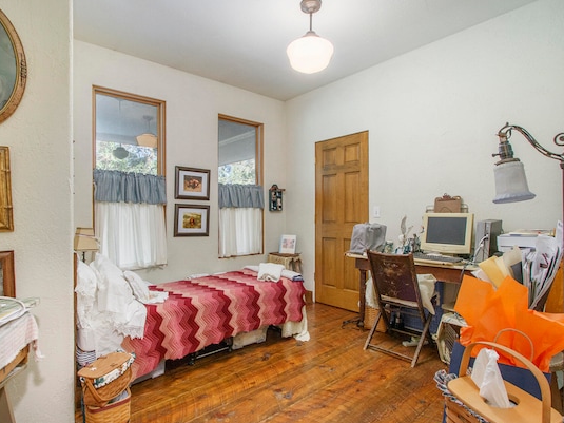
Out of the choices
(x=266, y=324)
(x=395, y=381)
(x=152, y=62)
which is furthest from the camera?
(x=152, y=62)

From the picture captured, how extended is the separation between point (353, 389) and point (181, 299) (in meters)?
1.44

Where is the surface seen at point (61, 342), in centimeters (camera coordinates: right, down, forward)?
(-113, 67, 151)

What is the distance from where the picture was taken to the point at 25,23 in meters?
1.42

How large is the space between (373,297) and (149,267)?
7.66 feet

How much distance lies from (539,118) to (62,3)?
131 inches

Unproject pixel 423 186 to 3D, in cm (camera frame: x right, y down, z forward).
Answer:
(144, -26, 322)

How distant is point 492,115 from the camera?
278 centimetres

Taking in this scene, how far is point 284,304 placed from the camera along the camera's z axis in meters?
2.92

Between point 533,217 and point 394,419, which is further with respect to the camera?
point 533,217

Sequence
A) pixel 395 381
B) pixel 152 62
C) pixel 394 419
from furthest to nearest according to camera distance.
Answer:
pixel 152 62, pixel 395 381, pixel 394 419

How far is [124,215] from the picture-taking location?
3117 mm

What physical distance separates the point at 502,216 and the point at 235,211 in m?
2.83

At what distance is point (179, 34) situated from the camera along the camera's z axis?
9.31ft

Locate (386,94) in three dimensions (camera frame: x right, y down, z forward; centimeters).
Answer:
(115, -130, 350)

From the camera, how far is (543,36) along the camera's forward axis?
2.53 metres

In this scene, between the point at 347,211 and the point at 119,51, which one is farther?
the point at 347,211

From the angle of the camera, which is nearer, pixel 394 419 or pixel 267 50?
pixel 394 419

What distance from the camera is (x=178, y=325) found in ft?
7.49

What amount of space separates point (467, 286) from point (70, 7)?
7.22 ft

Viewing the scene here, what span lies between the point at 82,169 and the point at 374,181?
305cm

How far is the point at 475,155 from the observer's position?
2.87 metres

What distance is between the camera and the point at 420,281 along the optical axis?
277cm
